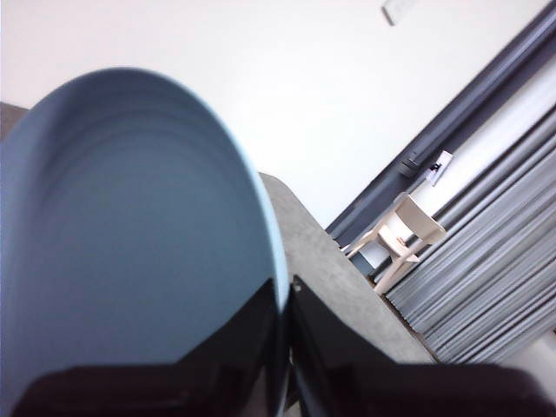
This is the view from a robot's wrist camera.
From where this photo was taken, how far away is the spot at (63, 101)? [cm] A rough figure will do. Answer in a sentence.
In camera coordinates, the spot at (63, 101) has a depth of 19 centimeters.

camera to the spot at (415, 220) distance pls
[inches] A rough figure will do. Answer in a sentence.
The z-distance from the camera to the spot at (415, 220) is 107 inches.

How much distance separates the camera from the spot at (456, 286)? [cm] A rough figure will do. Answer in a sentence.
From the viewpoint of this photo, the spot at (456, 286) is 283 centimeters away.

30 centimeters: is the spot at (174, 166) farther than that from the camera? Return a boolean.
false

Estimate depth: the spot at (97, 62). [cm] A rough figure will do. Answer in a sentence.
The spot at (97, 62) sits 55 centimeters from the camera.

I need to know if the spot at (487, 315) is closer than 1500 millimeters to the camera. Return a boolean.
false

